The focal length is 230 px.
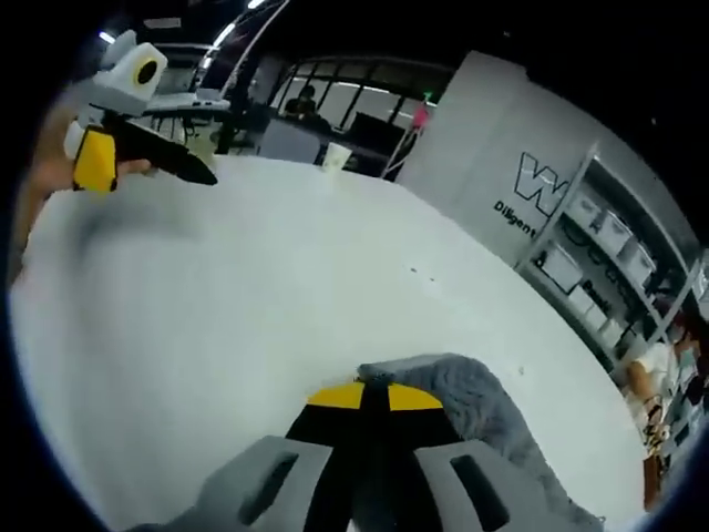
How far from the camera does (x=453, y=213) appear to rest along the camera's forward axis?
239.5cm

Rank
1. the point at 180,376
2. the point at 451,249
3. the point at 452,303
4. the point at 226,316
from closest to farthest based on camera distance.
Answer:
the point at 180,376, the point at 226,316, the point at 452,303, the point at 451,249

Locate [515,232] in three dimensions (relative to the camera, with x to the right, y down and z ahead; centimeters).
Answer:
(153.9, -45.0, 204.2)

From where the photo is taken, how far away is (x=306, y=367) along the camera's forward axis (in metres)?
0.16

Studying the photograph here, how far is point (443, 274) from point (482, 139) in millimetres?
2395

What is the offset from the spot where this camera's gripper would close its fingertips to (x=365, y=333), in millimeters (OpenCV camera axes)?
(-13, -2, 85)

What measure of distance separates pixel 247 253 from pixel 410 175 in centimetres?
260.5

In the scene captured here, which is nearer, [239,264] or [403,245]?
[239,264]

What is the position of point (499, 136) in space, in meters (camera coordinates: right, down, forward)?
(1.400, -1.468, 1.866)

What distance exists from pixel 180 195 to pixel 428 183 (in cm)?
255.2

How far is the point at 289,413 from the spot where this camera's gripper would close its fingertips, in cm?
6.9

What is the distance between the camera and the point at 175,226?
19.8 centimetres

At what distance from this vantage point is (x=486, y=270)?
55.2cm

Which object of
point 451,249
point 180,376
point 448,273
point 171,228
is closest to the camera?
point 180,376

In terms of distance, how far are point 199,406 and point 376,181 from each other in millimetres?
842

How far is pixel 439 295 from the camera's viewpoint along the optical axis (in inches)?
13.06

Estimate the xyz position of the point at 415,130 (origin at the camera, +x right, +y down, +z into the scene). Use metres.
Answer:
(0.543, -1.599, 2.179)

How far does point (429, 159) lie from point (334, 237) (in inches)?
97.06

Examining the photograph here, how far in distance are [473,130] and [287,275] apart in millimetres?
2644

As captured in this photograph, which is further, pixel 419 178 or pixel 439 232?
pixel 419 178

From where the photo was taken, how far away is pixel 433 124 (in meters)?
2.16

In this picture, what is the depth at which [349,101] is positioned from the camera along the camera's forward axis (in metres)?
3.48

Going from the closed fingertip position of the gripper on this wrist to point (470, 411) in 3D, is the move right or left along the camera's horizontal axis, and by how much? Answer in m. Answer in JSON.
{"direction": "right", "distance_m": 0.076}

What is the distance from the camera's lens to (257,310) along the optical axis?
178mm

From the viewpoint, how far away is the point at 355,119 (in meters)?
3.27

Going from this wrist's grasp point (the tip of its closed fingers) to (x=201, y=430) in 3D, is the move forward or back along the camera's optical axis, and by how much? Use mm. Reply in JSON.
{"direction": "back", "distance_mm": 40}

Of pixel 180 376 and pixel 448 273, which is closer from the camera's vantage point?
pixel 180 376
